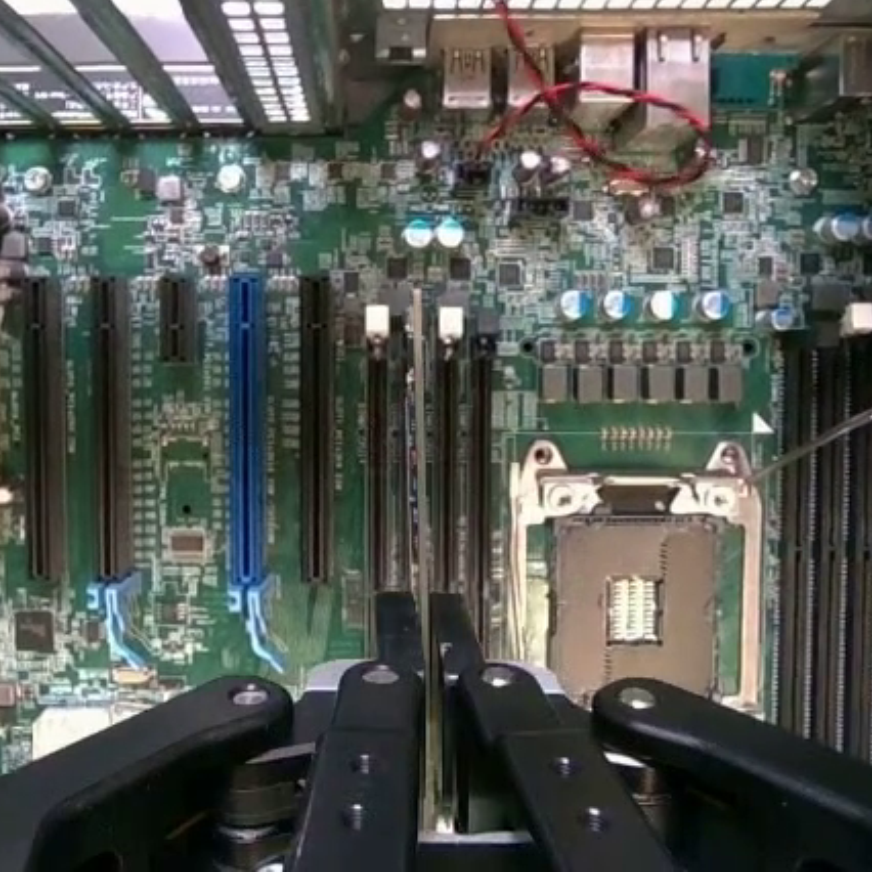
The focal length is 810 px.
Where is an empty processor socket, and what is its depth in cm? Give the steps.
Pixel: (637, 598)
Edges: (556, 610), (714, 613)
Size in pixels = sqrt((714 - 556)^2 + (613 - 610)^2) = 158 px
Real size ≈ 4.8 cm
Depth = focal length * real size / size in pixels = 810 * 4.8 / 158 = 24.6 cm
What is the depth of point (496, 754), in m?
0.091
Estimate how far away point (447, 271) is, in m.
0.241
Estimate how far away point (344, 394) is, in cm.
24.3
